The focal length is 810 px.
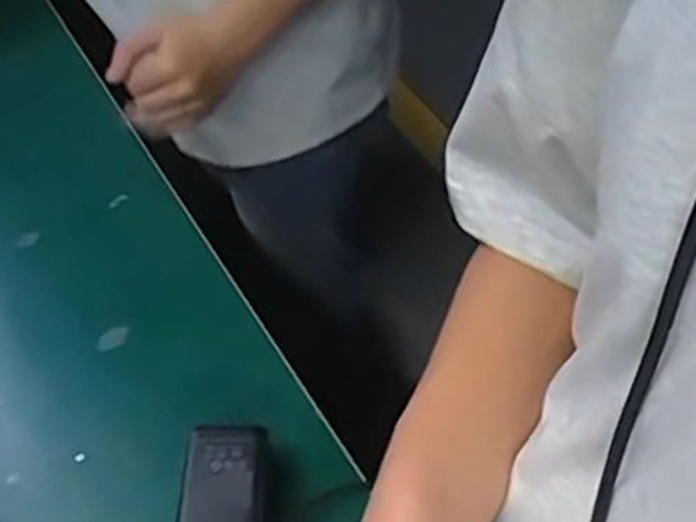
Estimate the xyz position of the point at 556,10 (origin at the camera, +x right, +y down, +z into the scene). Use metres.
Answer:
(0.082, -0.096, 0.328)

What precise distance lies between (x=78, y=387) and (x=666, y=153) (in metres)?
0.48

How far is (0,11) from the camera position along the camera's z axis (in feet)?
2.78

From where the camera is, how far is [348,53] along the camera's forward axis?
2.573ft

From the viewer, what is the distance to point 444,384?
379 millimetres

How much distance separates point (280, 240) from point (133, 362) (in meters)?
0.32

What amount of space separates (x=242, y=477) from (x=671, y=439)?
30.9cm

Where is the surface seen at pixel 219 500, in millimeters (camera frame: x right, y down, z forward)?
(-80, 150, 492)

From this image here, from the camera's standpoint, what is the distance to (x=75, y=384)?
608 mm

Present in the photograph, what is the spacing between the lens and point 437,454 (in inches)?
13.84

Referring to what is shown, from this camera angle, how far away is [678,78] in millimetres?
239

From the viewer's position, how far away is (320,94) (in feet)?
2.58

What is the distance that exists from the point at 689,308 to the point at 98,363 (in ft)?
1.56

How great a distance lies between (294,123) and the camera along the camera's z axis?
0.80 meters

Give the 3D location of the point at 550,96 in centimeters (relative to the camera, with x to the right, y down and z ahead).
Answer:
(8.5, -6.7, 34.8)

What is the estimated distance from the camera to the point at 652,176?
0.25 metres

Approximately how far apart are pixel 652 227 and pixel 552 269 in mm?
156
